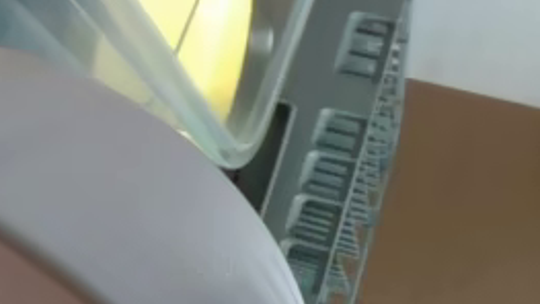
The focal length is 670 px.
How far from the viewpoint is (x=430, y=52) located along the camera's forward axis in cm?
107.5

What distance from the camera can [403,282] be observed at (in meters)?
1.104

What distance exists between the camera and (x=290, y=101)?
583 millimetres

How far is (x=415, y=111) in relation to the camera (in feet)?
3.847

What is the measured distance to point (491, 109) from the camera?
45.63 inches

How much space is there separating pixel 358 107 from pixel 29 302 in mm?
464

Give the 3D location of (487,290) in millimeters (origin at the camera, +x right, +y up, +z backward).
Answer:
(364, -231, -1085)

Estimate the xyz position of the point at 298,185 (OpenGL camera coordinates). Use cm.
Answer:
(2.5, -2.9, -56.1)

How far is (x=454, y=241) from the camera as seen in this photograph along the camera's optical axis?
3.642 ft

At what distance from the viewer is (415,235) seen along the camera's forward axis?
1.121 metres

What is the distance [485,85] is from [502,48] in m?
0.151

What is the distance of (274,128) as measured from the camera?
0.579 metres

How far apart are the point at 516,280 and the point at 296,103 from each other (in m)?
0.684

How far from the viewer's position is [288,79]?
0.590 metres

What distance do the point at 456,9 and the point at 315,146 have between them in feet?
1.466

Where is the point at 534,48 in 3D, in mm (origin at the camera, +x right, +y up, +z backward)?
(392, 153, -972)
